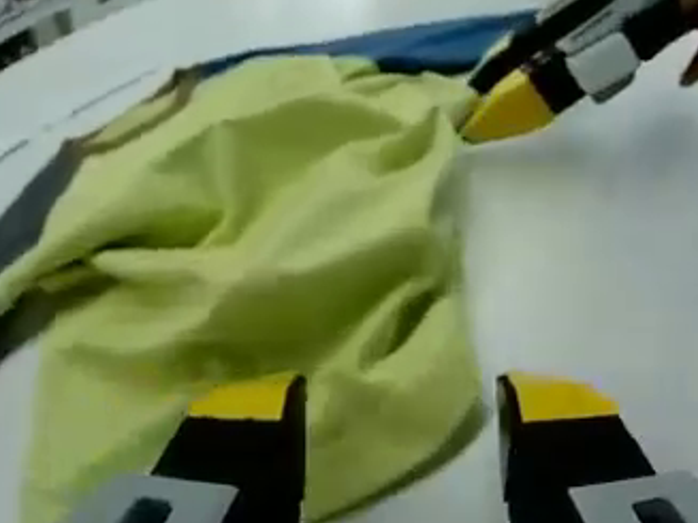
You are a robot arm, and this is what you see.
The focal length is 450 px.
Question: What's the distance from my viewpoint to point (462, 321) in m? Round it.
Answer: 0.16m from the camera.

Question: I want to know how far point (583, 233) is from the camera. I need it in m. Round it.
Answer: 0.17m from the camera.

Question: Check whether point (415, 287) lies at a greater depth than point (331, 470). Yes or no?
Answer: Yes

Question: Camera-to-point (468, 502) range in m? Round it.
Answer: I'd estimate 0.11m.

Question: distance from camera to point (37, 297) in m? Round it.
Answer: It's about 0.20m away.

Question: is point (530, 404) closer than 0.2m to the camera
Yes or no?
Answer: Yes

